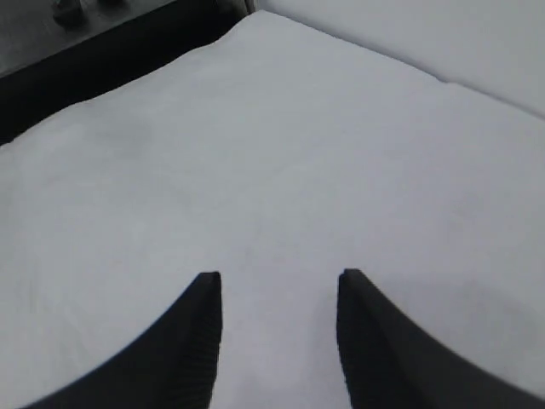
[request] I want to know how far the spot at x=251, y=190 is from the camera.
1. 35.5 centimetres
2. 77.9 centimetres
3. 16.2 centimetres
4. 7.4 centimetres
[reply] 1. 35.5 centimetres
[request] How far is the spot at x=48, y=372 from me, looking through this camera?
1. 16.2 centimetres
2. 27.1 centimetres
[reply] 2. 27.1 centimetres
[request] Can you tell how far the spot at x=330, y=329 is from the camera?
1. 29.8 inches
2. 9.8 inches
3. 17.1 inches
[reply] 2. 9.8 inches
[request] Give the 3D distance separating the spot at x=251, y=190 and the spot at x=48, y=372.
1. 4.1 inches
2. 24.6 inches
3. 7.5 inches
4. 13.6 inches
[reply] 3. 7.5 inches
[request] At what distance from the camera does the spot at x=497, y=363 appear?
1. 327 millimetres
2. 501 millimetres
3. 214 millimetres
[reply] 3. 214 millimetres
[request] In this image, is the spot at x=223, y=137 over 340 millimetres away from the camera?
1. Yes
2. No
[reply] 1. Yes
